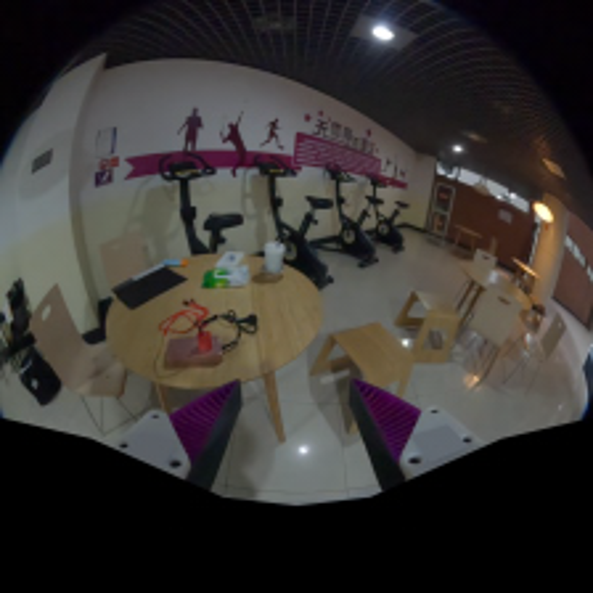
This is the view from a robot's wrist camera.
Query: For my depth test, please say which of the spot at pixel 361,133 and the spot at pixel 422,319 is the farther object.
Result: The spot at pixel 361,133
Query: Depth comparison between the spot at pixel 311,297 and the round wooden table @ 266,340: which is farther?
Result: The spot at pixel 311,297
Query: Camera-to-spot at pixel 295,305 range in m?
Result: 0.9 meters
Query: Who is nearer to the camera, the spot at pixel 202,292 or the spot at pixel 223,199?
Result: The spot at pixel 202,292
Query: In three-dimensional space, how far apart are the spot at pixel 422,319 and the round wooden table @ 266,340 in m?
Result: 1.9 meters
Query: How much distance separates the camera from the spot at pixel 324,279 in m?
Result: 2.6 meters
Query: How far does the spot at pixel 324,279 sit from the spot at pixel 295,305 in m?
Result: 1.8 meters
